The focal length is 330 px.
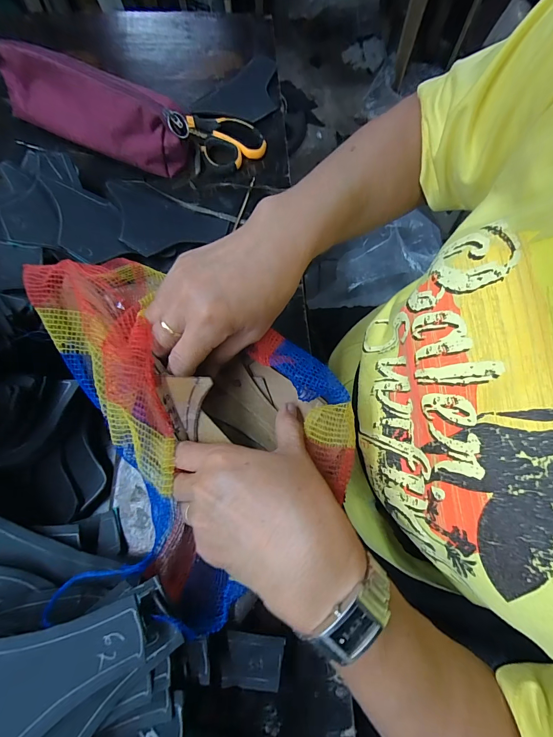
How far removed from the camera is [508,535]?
16.1cm

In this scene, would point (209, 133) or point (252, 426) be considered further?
point (209, 133)

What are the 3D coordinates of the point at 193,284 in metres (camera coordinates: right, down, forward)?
(-0.053, -0.054, 0.223)

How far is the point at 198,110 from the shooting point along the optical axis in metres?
0.449

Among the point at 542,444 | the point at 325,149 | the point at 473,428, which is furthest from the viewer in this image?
the point at 325,149

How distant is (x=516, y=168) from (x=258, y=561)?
0.884 ft

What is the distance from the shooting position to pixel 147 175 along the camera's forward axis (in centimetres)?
42.4

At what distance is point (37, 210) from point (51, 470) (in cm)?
25.6

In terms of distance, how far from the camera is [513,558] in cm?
15.9

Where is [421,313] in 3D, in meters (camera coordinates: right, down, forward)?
(0.100, -0.037, 0.226)

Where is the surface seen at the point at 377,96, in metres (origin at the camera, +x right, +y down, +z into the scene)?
(0.397, -1.045, 1.317)

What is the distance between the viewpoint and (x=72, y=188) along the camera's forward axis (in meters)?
0.379

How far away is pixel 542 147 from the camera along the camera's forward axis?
0.586 ft

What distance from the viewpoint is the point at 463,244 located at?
8.02 inches

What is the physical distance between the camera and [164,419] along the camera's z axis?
25.1cm

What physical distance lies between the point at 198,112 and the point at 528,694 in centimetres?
62.9

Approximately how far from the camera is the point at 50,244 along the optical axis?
13.69 inches

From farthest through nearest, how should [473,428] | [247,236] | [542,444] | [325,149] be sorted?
[325,149] → [247,236] → [473,428] → [542,444]

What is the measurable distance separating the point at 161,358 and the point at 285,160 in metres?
0.330

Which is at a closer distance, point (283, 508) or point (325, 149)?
point (283, 508)

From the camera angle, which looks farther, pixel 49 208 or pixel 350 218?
pixel 49 208

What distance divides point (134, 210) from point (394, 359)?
1.104 ft
